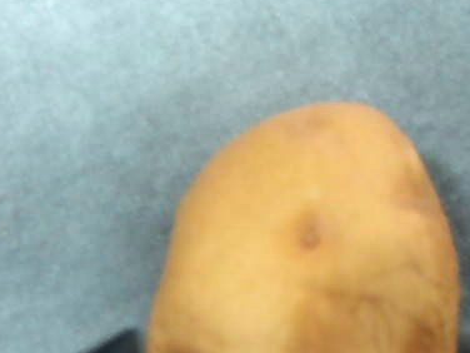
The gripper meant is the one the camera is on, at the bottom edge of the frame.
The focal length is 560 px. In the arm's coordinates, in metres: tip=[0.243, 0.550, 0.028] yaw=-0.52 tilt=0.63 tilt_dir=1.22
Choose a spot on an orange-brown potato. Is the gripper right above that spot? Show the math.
Orange-brown potato: pixel (300, 308)
Where the gripper would land: (309, 341)
Gap right in the image: about 0.003 m
Gap up in the image: about 0.002 m
Image right, in the arm's axes = (cos(yaw), sin(yaw)) = (cos(-0.52), sin(-0.52)) = (0.868, -0.497)
Image up, in the arm's axes = (-sin(yaw), cos(yaw)) = (0.497, 0.868)
Move = gap right * image right + gap up * image up = 0.003 * (0.868, -0.497) + 0.002 * (0.497, 0.868) = (0.004, 0.000) m
New position = tip + move = (0.243, 0.550) + (0.004, 0.000) = (0.247, 0.550) m
Distance to move = sqrt(0.004^2 + 0.000^2) = 0.004 m
Lined up (within 0.02 m)? 0.004 < 0.02, so yes
